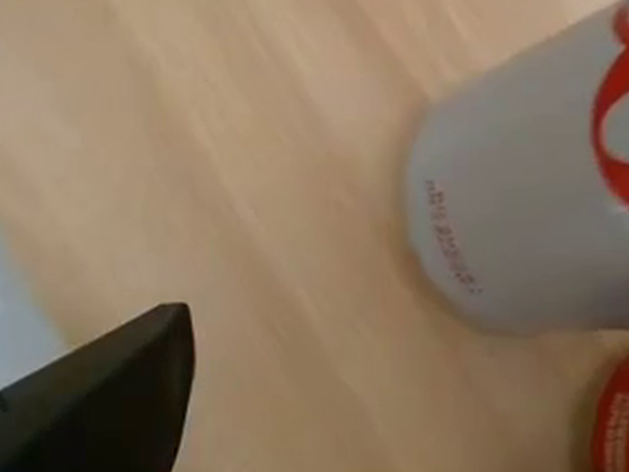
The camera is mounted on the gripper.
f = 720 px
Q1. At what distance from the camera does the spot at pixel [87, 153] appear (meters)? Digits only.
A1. 0.15

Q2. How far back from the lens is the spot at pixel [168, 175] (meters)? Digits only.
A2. 0.16

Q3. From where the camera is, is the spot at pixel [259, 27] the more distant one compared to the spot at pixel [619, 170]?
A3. Yes

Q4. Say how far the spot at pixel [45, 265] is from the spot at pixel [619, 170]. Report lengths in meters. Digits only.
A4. 0.11

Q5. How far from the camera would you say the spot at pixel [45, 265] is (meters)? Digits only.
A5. 0.15

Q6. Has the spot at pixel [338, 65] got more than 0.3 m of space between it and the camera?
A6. No

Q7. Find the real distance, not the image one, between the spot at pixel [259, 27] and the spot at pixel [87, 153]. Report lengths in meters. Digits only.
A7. 0.05

